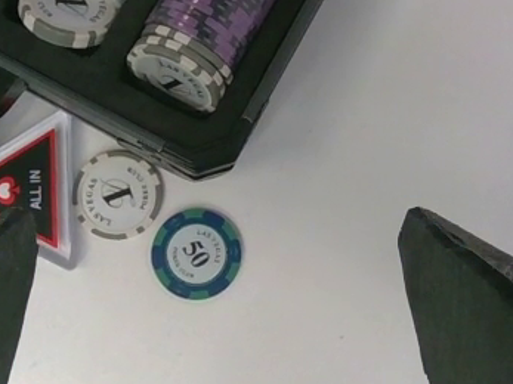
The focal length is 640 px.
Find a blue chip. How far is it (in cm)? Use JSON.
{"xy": [195, 250], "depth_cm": 28.6}
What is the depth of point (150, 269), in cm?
28.5
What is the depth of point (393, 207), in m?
0.295
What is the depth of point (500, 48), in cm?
31.0
